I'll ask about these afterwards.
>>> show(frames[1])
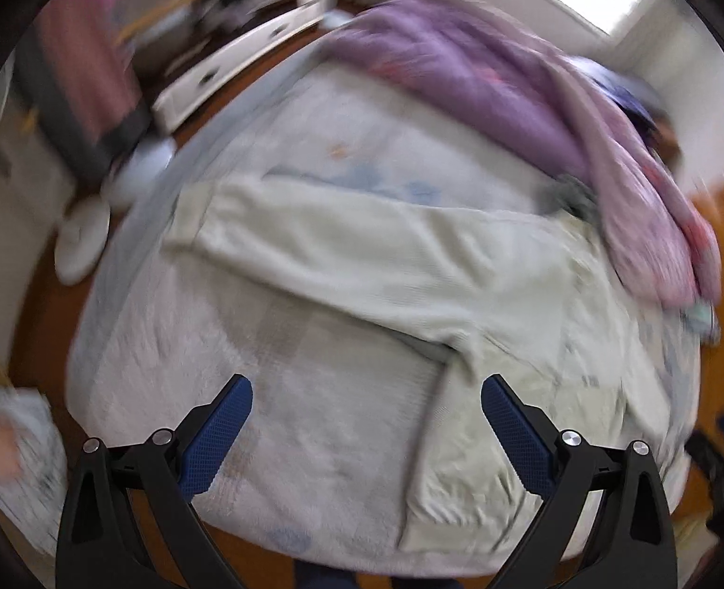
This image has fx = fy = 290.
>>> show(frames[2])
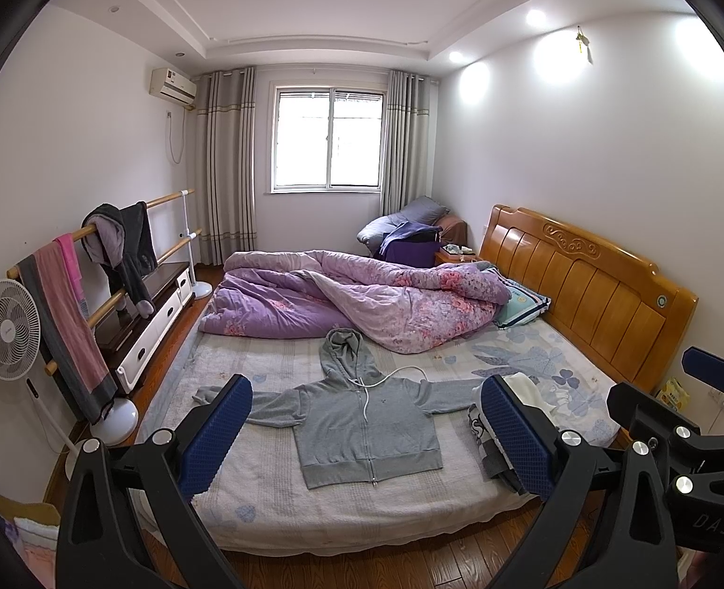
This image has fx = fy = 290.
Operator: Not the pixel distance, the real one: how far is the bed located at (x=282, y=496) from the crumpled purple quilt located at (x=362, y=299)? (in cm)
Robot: ~95.7 centimetres.
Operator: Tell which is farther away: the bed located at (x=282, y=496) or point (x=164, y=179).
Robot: Point (x=164, y=179).
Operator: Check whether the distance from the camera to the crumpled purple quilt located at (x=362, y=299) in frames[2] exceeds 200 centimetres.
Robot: No.
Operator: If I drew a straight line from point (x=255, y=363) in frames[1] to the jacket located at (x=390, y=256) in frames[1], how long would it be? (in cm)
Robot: ~22.0 centimetres.
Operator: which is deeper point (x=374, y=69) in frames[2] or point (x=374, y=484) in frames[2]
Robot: Point (x=374, y=69) in frames[2].
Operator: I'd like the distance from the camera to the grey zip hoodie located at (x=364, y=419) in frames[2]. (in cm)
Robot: ~88.8 centimetres.
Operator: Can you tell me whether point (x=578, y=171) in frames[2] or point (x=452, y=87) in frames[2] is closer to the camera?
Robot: Point (x=578, y=171) in frames[2].
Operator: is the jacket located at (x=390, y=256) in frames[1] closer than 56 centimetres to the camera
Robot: Yes.
